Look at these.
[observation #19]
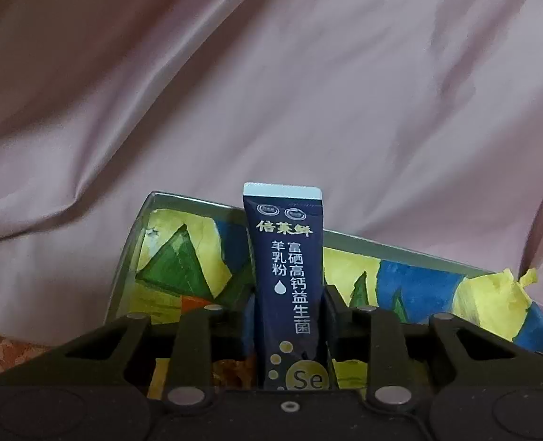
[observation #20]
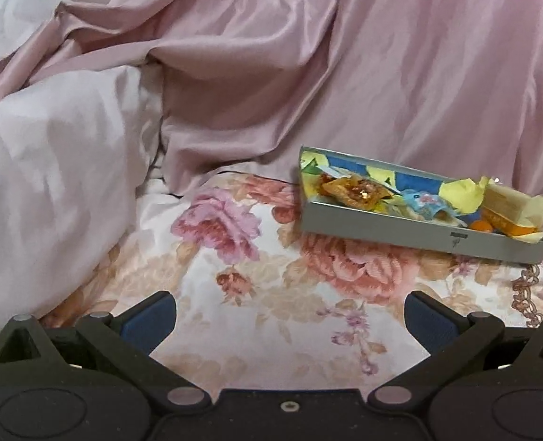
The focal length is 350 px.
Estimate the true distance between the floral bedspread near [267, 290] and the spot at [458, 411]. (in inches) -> 12.7
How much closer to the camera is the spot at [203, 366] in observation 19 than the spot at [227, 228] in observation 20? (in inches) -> 12.8
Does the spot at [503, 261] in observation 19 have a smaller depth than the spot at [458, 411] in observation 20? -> no
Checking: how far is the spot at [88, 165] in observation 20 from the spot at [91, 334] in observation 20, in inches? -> 9.0
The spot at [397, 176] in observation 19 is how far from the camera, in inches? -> 11.5
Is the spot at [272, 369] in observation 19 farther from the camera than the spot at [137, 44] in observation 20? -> no
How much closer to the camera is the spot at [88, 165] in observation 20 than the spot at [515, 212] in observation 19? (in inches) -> 5.9
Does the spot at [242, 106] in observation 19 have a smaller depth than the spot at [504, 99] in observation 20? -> yes
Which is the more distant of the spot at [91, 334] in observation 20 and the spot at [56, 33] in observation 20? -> spot at [56, 33] in observation 20
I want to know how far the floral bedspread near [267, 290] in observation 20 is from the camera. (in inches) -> 14.5
